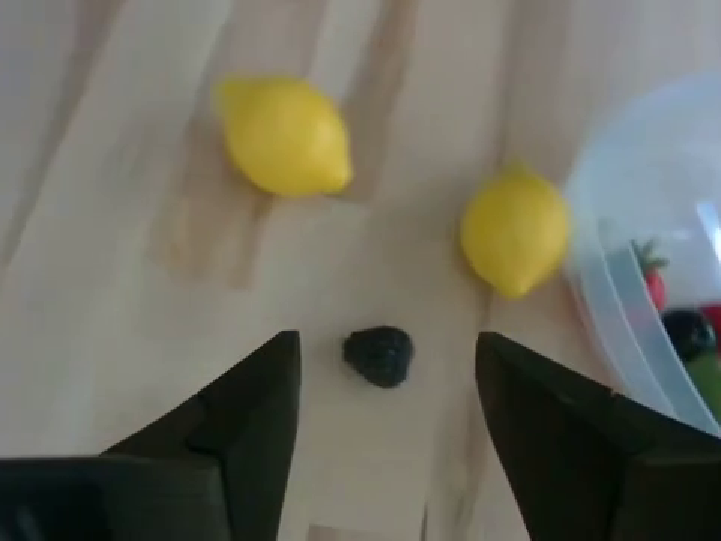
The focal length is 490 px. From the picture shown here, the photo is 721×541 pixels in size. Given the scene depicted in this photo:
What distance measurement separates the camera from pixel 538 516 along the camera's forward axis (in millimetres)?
82

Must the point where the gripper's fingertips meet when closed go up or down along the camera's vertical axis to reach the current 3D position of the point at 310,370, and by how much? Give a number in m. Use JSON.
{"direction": "down", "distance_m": 0.021}

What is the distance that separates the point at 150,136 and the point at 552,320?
192mm

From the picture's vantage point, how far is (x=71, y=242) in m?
0.184

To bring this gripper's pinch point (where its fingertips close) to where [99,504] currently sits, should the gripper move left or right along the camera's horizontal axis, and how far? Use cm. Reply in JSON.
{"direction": "left", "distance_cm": 2.8}

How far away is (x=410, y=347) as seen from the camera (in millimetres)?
190

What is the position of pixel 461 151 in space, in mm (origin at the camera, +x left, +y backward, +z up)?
(-48, -233, 57)

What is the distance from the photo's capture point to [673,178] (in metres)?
0.251

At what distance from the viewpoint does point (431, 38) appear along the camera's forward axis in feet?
0.800

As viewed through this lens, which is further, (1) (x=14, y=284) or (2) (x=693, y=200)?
(2) (x=693, y=200)

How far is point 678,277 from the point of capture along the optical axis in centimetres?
24.0

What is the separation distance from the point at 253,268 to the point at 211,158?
0.050m

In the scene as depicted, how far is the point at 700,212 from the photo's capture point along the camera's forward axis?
0.251 m

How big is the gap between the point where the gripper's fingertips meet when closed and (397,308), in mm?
99

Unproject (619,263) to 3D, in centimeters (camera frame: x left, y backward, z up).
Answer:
(-9.9, -18.7, 0.3)

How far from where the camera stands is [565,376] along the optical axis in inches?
3.30

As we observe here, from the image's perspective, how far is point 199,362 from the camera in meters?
0.185

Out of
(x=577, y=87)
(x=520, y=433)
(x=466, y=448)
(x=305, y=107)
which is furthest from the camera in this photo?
(x=577, y=87)

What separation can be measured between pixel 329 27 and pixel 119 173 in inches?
4.67

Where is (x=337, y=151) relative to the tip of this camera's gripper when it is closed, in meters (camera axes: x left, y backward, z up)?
(0.018, -0.074, 0.063)

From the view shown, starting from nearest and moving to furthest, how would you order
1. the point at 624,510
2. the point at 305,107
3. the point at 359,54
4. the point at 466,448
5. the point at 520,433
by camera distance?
the point at 624,510
the point at 520,433
the point at 305,107
the point at 466,448
the point at 359,54

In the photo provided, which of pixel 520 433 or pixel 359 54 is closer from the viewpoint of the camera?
pixel 520 433

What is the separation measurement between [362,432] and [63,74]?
0.190 metres

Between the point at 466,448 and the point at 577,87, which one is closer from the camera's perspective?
the point at 466,448

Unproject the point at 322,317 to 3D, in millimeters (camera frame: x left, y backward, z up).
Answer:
(16, -200, -19)

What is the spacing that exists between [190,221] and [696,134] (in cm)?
26.0

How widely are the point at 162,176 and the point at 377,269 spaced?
0.316 feet
